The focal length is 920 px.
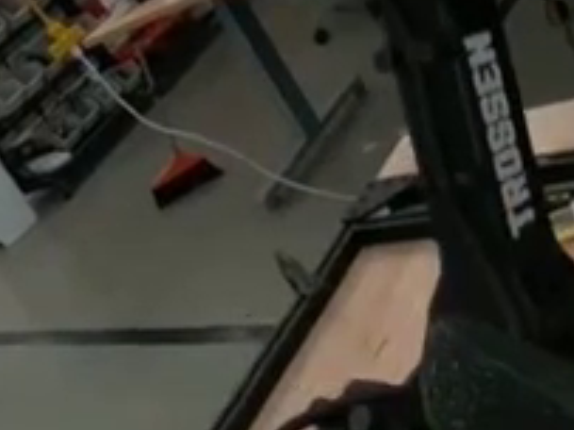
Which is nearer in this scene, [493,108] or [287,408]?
[493,108]

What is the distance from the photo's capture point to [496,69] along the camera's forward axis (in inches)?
16.47

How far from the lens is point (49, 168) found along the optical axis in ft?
13.344

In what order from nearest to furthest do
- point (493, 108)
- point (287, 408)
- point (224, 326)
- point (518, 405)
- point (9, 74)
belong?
point (518, 405) → point (493, 108) → point (287, 408) → point (224, 326) → point (9, 74)

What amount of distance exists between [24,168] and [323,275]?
3.484 meters

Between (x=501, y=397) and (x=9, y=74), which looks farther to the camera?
(x=9, y=74)

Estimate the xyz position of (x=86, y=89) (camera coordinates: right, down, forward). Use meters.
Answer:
(-0.941, -0.588, 4.178)

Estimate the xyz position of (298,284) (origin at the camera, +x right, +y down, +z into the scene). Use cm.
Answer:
(0.7, 6.4, 86.3)

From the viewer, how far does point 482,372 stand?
9.8 cm

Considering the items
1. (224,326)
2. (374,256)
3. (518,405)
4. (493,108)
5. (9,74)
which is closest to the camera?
(518,405)

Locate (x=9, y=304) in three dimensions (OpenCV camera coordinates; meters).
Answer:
(-1.096, 0.353, 3.499)

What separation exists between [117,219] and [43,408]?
111.6 centimetres

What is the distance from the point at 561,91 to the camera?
8.645ft

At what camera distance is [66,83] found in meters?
4.129

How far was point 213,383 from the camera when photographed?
7.828 feet

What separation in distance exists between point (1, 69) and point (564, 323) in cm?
388.0

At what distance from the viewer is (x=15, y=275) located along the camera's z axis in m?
3.742

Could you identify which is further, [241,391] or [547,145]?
[547,145]

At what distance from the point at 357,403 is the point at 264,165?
9.523 ft

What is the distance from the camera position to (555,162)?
2.672 feet

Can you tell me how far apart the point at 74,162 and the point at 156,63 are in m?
0.681

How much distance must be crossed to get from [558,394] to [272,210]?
9.616ft

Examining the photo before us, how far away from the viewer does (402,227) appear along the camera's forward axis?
861 mm
